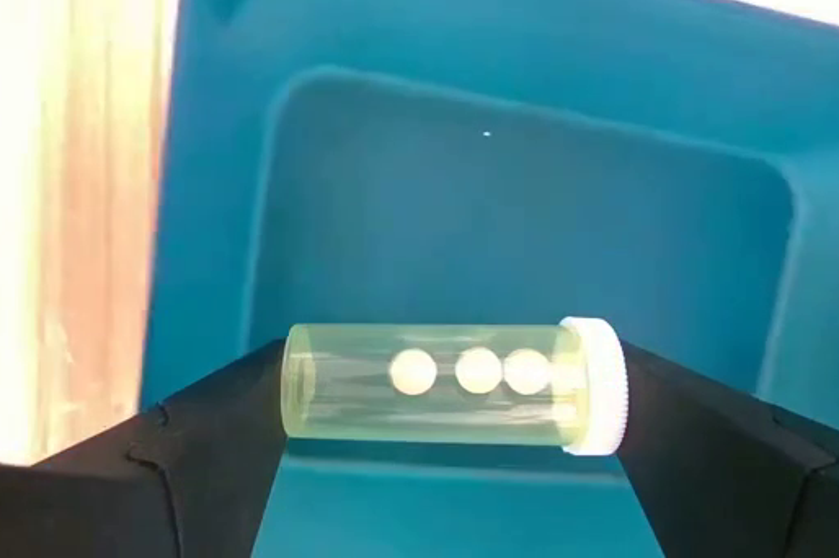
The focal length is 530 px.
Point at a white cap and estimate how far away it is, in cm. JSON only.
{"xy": [598, 442], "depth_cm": 9.5}
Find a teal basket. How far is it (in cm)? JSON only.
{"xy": [482, 147], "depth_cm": 15.0}
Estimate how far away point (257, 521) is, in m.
0.086
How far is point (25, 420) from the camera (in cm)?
13.9
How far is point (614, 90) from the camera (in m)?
0.146
